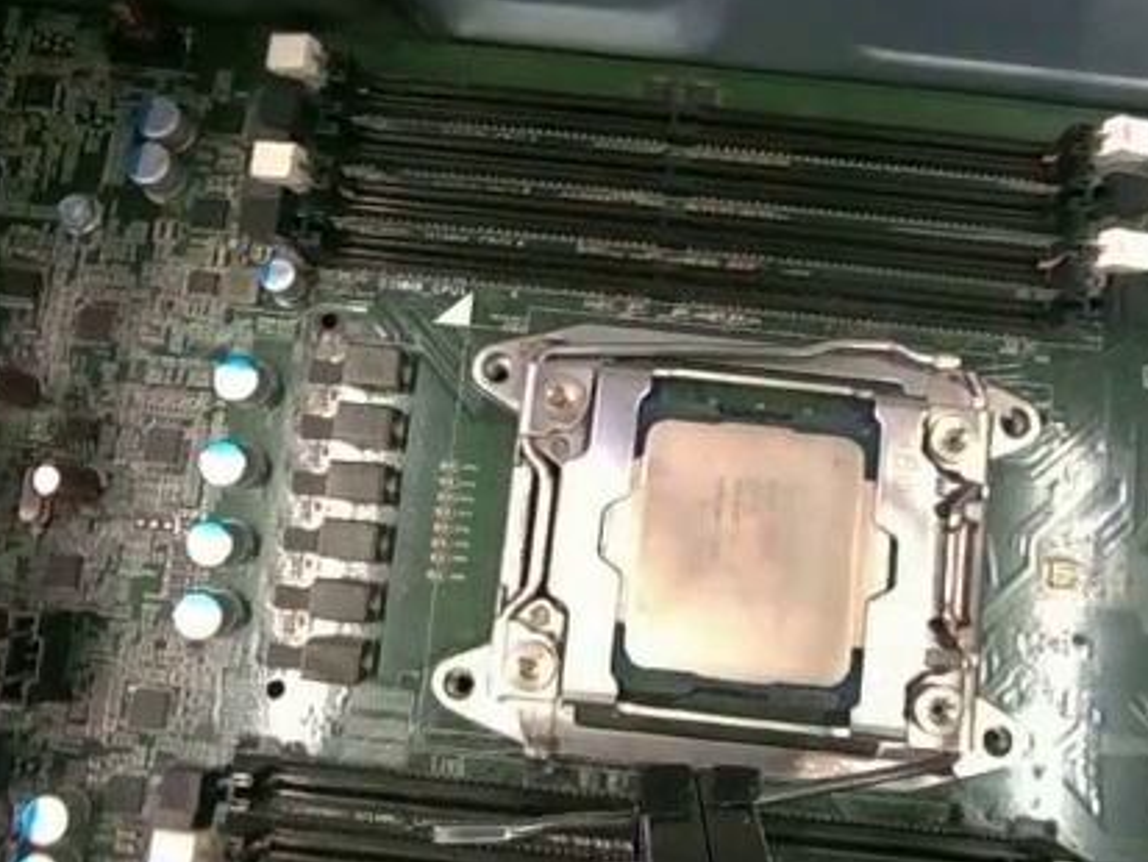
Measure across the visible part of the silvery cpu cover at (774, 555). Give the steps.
Physical span ≈ 8.1 cm
Opposite edges: (507, 535), (975, 570)
Span in the image = √((975 - 507)² + (570 - 535)²) = 469 px
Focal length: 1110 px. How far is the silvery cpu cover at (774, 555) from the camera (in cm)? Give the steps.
Distance from the camera = focal length × physical span / span in the image = 1110 × 8.1 / 469 = 19.2 cm
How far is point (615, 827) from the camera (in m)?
0.185
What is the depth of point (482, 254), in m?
0.202
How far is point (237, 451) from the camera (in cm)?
19.0
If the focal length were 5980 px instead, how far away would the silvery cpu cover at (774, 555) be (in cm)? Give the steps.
Distance from the camera = focal length × physical span / span in the image = 5980 × 8.1 / 469 = 103.3 cm
